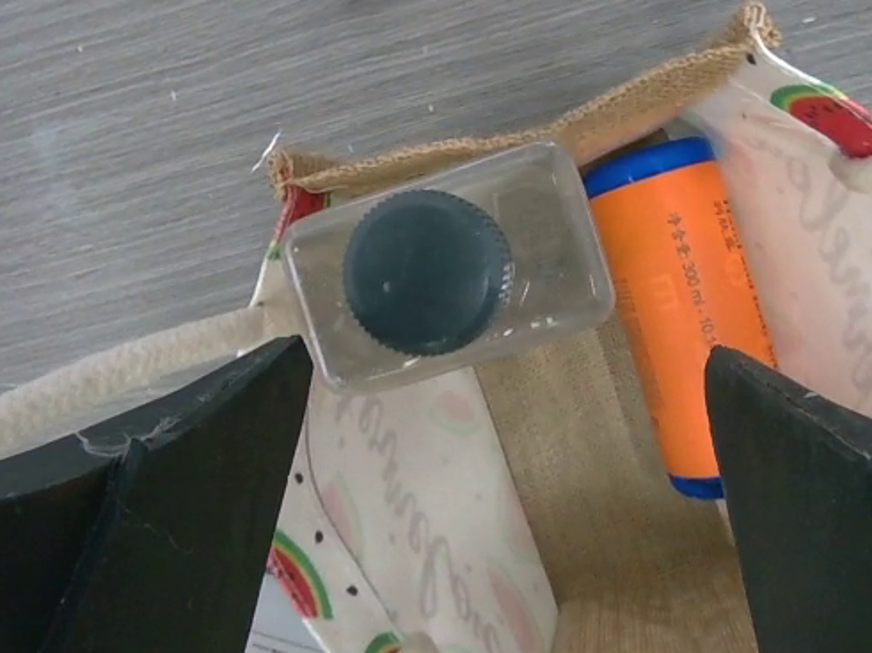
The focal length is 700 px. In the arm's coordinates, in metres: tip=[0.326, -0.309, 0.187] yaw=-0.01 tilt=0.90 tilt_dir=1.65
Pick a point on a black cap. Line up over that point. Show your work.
Black cap: pixel (427, 277)
Where the gripper would land: (510, 353)
Offset right in the image: about -0.015 m
Offset up in the image: about 0.017 m
Image right, in the arm's axes = (cos(yaw), sin(yaw)) = (cos(-0.01), sin(-0.01)) = (1.000, -0.010)
Image up, in the arm's axes = (-sin(yaw), cos(yaw)) = (0.010, 1.000)
Move = offset right * image right + offset up * image up = -0.015 * (1.000, -0.010) + 0.017 * (0.010, 1.000) = (-0.015, 0.017) m
Goal = tip + move = (0.326, -0.309) + (-0.015, 0.017) = (0.311, -0.292) m
Length of the move = sqrt((-0.015)^2 + 0.017^2) = 0.023 m
Lined up before the move (within 0.02 m)? 0.023 >= 0.02, so no
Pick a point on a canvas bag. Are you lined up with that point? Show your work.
Canvas bag: pixel (640, 559)
Where the gripper would land: (510, 353)
Offset right in the image: about 0.043 m
Offset up in the image: about -0.109 m
Image right, in the arm's axes = (cos(yaw), sin(yaw)) = (cos(-0.01), sin(-0.01)) = (1.000, -0.010)
Image up, in the arm's axes = (-sin(yaw), cos(yaw)) = (0.010, 1.000)
Move = offset right * image right + offset up * image up = 0.043 * (1.000, -0.010) + (-0.109) * (0.010, 1.000) = (0.042, -0.109) m
Goal = tip + move = (0.326, -0.309) + (0.042, -0.109) = (0.368, -0.418) m
Length of the move = sqrt(0.042^2 + (-0.109)^2) = 0.117 m
Lined up (within 0.02 m)? 0.117 >= 0.02, so no
